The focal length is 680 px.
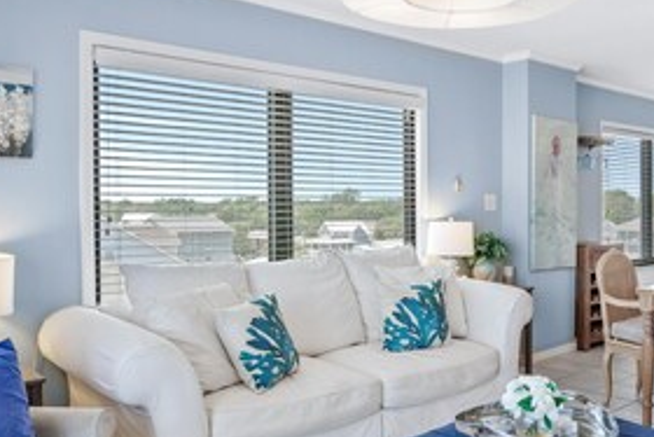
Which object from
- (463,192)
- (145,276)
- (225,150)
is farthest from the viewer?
(463,192)

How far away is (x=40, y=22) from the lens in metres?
3.33

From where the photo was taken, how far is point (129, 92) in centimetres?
364

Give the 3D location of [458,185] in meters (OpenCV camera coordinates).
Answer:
(1.01, -0.25, 4.97)

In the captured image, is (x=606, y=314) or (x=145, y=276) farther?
(x=606, y=314)

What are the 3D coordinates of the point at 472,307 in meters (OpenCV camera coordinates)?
(0.87, 0.52, 3.87)

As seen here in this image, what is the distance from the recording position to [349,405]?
3.04 metres

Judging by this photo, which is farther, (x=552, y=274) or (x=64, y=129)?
(x=552, y=274)

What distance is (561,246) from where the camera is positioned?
17.8ft

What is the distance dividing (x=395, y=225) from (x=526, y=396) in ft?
8.79

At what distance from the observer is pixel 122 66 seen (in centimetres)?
355

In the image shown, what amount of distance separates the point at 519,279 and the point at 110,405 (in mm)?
3321

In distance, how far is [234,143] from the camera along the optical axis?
4.01 m

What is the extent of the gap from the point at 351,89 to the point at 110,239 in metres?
1.76

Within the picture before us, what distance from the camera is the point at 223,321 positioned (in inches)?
121

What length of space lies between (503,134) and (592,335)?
1.93 metres

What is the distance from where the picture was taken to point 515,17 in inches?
79.8

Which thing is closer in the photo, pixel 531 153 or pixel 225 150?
pixel 225 150

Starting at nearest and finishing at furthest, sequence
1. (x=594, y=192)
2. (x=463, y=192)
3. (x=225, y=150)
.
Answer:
(x=225, y=150)
(x=463, y=192)
(x=594, y=192)

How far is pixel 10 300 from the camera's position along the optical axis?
285cm

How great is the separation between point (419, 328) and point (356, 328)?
1.23ft

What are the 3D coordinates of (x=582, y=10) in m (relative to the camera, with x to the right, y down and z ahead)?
(1.55, -1.26, 3.88)

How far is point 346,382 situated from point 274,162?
158cm
